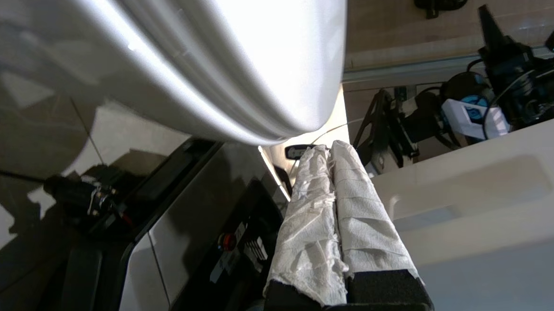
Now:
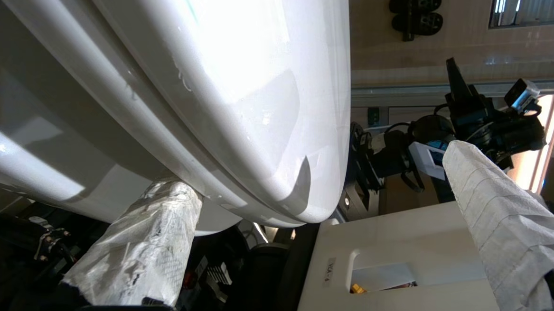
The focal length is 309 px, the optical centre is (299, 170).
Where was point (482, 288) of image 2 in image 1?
[537, 207]
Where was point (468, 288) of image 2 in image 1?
[521, 209]
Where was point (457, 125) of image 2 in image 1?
[493, 75]
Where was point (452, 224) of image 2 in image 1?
[497, 157]
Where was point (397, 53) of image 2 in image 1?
[421, 31]
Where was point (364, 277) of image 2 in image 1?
[405, 225]
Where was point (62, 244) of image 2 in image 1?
[111, 201]
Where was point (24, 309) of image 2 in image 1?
[82, 254]
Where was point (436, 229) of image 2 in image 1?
[480, 164]
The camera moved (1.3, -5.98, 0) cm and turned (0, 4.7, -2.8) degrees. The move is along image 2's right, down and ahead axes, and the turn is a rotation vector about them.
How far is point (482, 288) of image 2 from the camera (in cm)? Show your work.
Same point in image 1: (537, 207)
Lens distortion: small
Without the rotation = (537, 207) rotated by (0, -4.7, 2.8) degrees = (497, 215)
Parallax in y = 215 - 288 = -73 px
Pixels from centre = 215 - 170 = 45 px
Depth = (focal length · move down - pixels from centre · move ahead) / parallax = (309 · (-5.98) - 45 · 0) / (-73) = (-1847.82 - 0) / (-73) = -1847.82 / (-73) = 25.3 cm
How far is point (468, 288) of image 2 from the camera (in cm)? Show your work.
Same point in image 1: (521, 209)
Lens distortion: small
Without the rotation = (521, 209) rotated by (0, -4.7, 2.8) degrees = (483, 217)
Parallax in y = 217 - 288 = -71 px
Pixels from centre = 217 - 170 = 47 px
Depth = (focal length · move down - pixels from centre · move ahead) / parallax = (309 · (-5.98) - 47 · 0) / (-71) = (-1847.82 - 0) / (-71) = -1847.82 / (-71) = 26.0 cm
